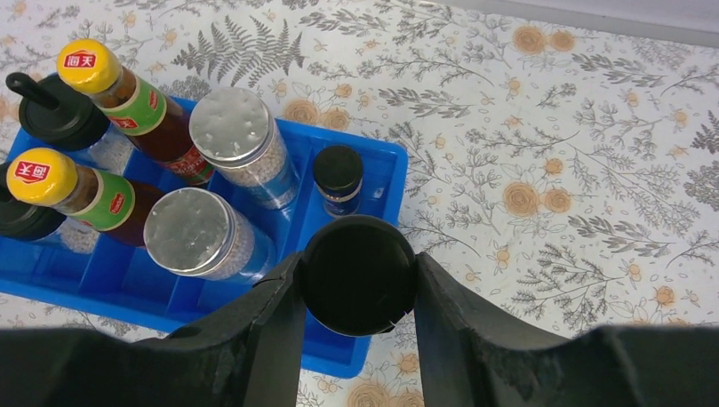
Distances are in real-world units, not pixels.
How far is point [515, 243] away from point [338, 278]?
326 millimetres.
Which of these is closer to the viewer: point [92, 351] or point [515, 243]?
Point [92, 351].
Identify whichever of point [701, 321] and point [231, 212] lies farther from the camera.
Point [701, 321].
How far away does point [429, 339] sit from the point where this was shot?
110 millimetres.
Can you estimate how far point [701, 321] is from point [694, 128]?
217 millimetres.
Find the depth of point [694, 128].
437 millimetres.
